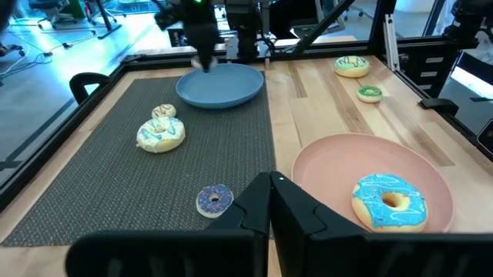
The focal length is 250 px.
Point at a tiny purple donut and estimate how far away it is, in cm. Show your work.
Location: (214, 197)
Edge pixels: (200, 213), (226, 187)
Size in the image = √((226 - 200)² + (213 - 187)²) = 37 px
True size ≈ 4.9 cm
Depth = focal length · true size / size in the image = 250 · 4.9 / 37 = 33.1 cm
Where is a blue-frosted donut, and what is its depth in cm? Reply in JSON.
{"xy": [389, 203], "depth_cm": 30.0}
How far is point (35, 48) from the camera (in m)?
3.98
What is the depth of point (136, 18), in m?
4.77
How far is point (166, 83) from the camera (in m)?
0.66
